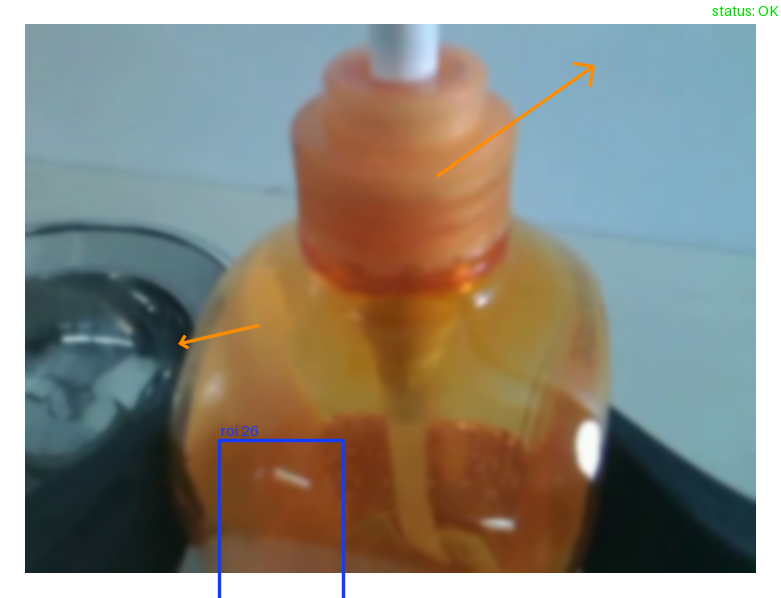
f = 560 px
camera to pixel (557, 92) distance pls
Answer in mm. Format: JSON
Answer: {"estimate_mm": 410}
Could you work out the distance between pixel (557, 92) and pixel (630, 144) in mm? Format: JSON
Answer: {"estimate_mm": 71}
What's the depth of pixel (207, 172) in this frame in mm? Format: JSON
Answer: {"estimate_mm": 508}
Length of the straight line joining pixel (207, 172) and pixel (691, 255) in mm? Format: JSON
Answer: {"estimate_mm": 421}
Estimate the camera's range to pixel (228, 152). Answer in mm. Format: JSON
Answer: {"estimate_mm": 491}
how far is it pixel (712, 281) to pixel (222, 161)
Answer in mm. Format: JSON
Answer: {"estimate_mm": 415}
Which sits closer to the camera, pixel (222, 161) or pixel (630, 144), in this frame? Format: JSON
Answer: {"estimate": "pixel (630, 144)"}
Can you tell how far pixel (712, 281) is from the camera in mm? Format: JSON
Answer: {"estimate_mm": 440}
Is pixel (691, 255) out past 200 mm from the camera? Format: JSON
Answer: {"estimate": true}
